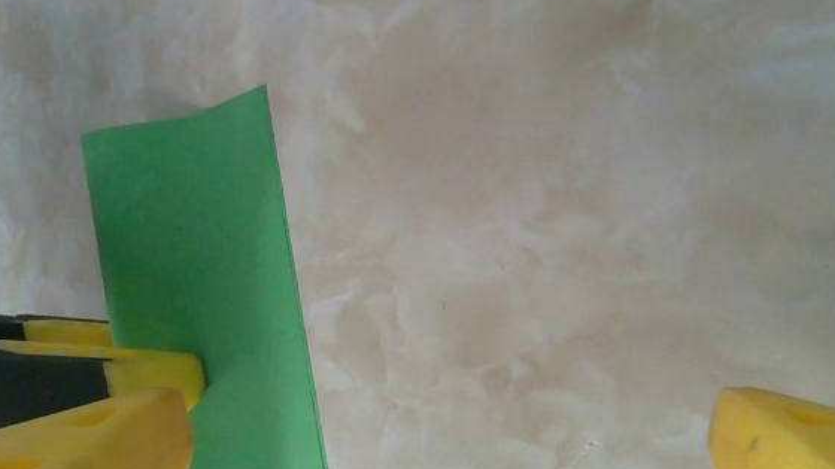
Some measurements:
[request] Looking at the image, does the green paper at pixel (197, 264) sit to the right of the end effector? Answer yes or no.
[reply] no
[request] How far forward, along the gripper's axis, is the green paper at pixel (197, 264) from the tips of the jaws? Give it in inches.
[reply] 4.8
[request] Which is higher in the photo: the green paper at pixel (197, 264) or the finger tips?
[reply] the green paper at pixel (197, 264)
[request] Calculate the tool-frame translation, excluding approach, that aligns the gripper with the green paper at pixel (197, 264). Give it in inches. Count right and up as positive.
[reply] (-3.8, -1.9)
